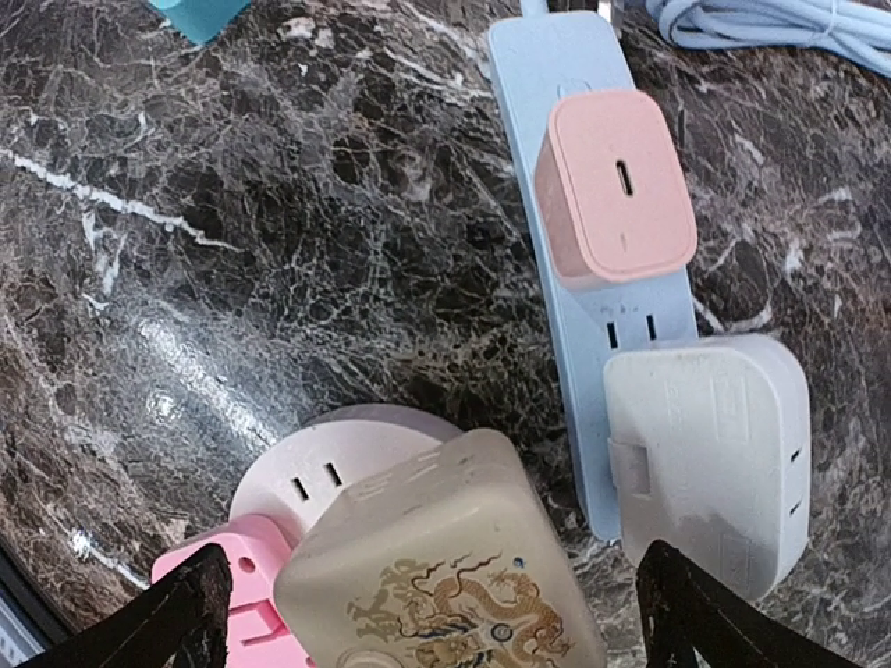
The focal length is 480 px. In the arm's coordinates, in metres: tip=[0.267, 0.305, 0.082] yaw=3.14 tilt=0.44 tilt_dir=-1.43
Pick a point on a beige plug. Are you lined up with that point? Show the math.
Beige plug: pixel (435, 567)
Going straight down, the gripper lands at: (434, 577)
Offset right in the image: about 0.002 m
Offset up in the image: about 0.011 m
Image right, in the arm's axes = (cos(yaw), sin(yaw)) = (cos(3.14), sin(3.14)) = (-1.000, 0.002)
Image up, in the arm's axes = (-sin(yaw), cos(yaw)) = (-0.002, -1.000)
Move = offset right * image right + offset up * image up = 0.002 * (-1.000, 0.002) + 0.011 * (-0.002, -1.000) = (-0.002, -0.011) m
Goal = tip + move = (0.267, 0.305) + (-0.002, -0.011) = (0.265, 0.294) m
Length of the move = sqrt((-0.002)^2 + (-0.011)^2) = 0.011 m
Lined up (within 0.02 m)? 0.011 < 0.02, so yes
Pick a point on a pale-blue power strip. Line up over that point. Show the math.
Pale-blue power strip: pixel (552, 56)
Going straight down, the gripper lands at: (434, 577)
Offset right in the image: about 0.036 m
Offset up in the image: about 0.140 m
Image right, in the arm's axes = (cos(yaw), sin(yaw)) = (cos(3.14), sin(3.14)) = (-1.000, 0.002)
Image up, in the arm's axes = (-sin(yaw), cos(yaw)) = (-0.002, -1.000)
Move = offset right * image right + offset up * image up = 0.036 * (-1.000, 0.002) + 0.140 * (-0.002, -1.000) = (-0.036, -0.140) m
Goal = tip + move = (0.267, 0.305) + (-0.036, -0.140) = (0.231, 0.165) m
Length of the move = sqrt((-0.036)^2 + (-0.140)^2) = 0.145 m
Lined up to begin with (within 0.02 m)? 0.145 >= 0.02, so no
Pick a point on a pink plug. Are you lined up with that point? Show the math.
Pink plug: pixel (610, 188)
Going straight down, the gripper lands at: (434, 577)
Offset right in the image: about 0.037 m
Offset up in the image: about 0.082 m
Image right, in the arm's axes = (cos(yaw), sin(yaw)) = (cos(3.14), sin(3.14)) = (-1.000, 0.002)
Image up, in the arm's axes = (-sin(yaw), cos(yaw)) = (-0.002, -1.000)
Move = offset right * image right + offset up * image up = 0.037 * (-1.000, 0.002) + 0.082 * (-0.002, -1.000) = (-0.037, -0.082) m
Goal = tip + move = (0.267, 0.305) + (-0.037, -0.082) = (0.230, 0.223) m
Length of the move = sqrt((-0.037)^2 + (-0.082)^2) = 0.090 m
Lined up (within 0.02 m)? 0.090 >= 0.02, so no
